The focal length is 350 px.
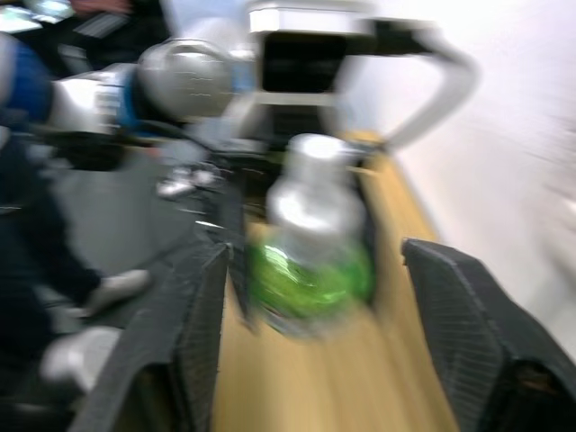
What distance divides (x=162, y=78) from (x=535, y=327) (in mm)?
262

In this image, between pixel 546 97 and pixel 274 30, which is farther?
pixel 546 97

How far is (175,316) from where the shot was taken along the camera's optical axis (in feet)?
0.213

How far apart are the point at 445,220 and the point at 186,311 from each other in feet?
1.594

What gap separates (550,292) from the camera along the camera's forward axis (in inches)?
11.96

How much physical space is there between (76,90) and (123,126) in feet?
0.169

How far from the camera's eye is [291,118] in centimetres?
18.2

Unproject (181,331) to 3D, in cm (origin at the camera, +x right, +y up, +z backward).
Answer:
(-1.9, -2.1, -6.2)

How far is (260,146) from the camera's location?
0.581 ft

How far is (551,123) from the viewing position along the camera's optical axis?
0.922 feet

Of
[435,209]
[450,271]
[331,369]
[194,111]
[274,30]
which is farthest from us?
[435,209]

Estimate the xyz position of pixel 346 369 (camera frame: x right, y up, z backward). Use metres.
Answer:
(0.061, -0.160, -0.363)

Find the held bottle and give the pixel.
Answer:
(310, 260)

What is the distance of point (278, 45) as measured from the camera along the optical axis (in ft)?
0.512

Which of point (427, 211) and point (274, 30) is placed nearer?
point (274, 30)

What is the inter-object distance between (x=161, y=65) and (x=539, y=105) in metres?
0.304

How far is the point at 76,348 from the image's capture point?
40.5 cm

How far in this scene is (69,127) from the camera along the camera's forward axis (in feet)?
0.960
